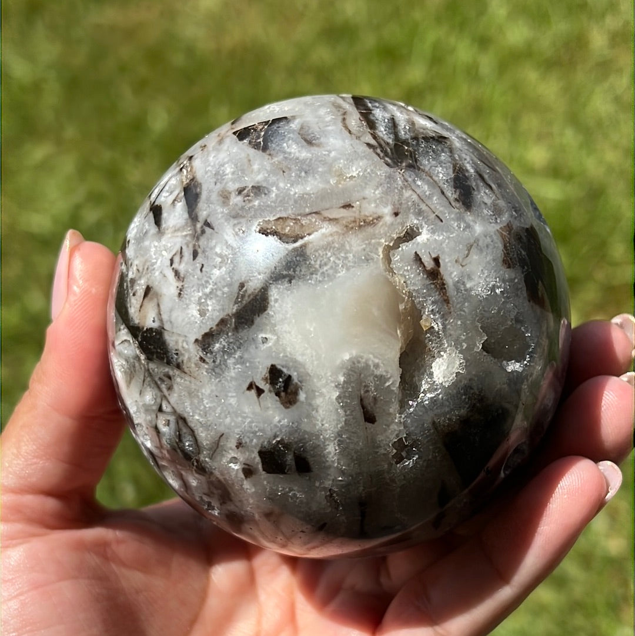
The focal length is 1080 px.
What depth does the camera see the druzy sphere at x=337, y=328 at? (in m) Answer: about 0.194 m
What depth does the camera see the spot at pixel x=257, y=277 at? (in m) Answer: about 0.197 m
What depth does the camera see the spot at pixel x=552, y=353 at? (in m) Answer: about 0.210 m
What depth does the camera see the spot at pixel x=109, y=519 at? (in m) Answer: about 0.251 m
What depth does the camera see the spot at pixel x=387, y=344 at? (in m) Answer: about 0.194 m
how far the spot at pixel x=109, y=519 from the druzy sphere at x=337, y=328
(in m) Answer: about 0.089 m
